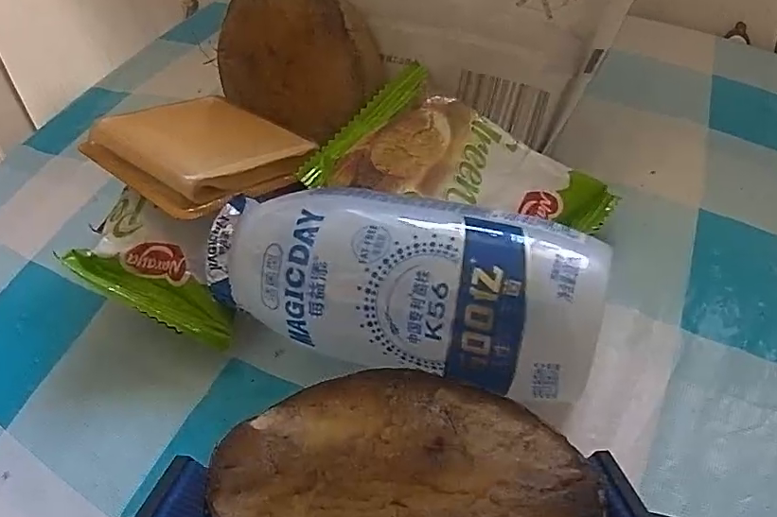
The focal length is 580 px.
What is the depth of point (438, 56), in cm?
18.2
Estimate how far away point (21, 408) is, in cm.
15.3
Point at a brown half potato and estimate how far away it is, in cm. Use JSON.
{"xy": [397, 503], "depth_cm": 10.4}
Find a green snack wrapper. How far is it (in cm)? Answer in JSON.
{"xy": [145, 260], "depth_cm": 15.2}
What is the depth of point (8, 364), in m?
0.165
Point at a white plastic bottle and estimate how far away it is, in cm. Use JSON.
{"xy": [481, 298], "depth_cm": 11.4}
